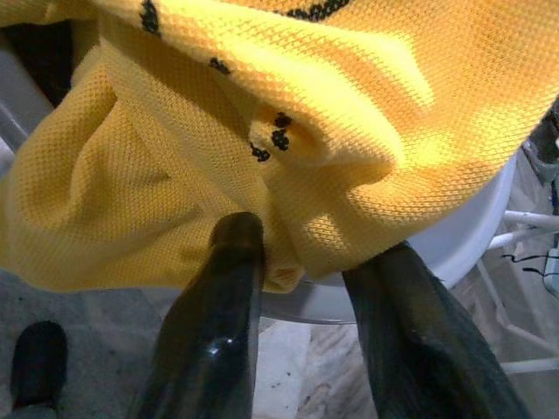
From where the picture was taken, the point at (114, 193) is about 9.9 cm away.
The point at (142, 271) and the point at (484, 57) are 11.0 cm apart.
As far as I can tell, the point at (323, 180) is 6.6 cm from the camera.
From the viewpoint of this photo, the point at (285, 270) is 10.0 cm away.
The range from the camera to the point at (142, 271) is 11.7 cm.
The estimated depth of the point at (484, 57) from the camera is 6.5 cm.
Comparing the point at (358, 44) with the point at (33, 170), the object at greater depth is the point at (33, 170).
